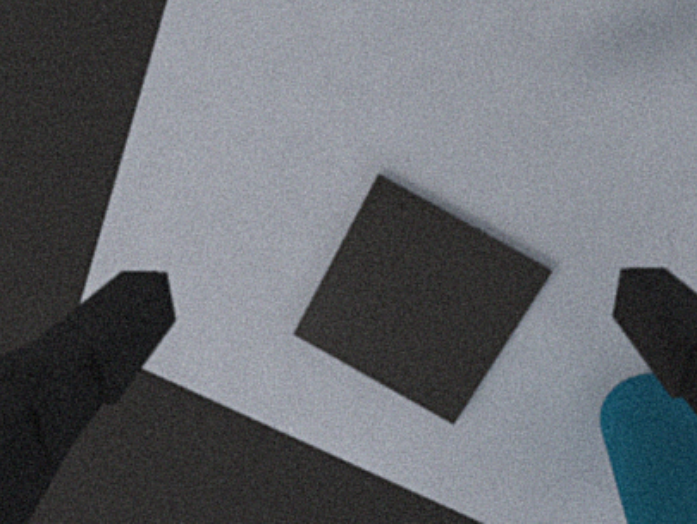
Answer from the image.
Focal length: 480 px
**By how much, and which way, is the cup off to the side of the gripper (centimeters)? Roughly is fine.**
right 10

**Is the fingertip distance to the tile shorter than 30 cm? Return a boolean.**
True

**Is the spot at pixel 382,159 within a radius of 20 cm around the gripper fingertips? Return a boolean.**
True

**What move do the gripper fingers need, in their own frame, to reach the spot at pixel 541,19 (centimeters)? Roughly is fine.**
right 6, up 6, forward 12

